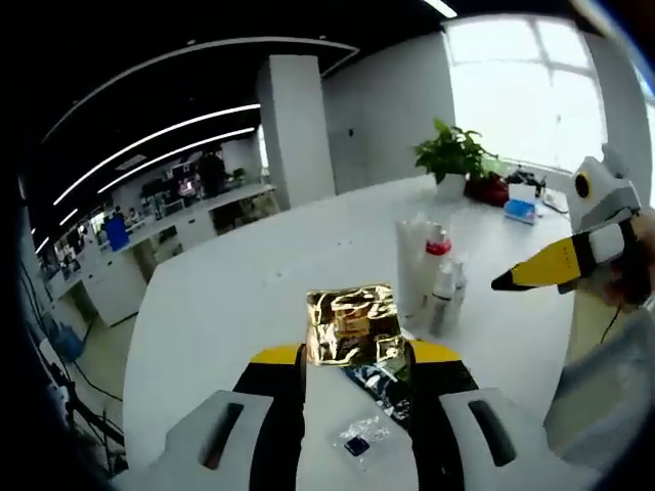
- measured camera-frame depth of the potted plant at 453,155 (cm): 76
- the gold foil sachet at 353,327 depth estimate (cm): 13
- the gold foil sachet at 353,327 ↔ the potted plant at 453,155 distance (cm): 89
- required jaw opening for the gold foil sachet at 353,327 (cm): 6
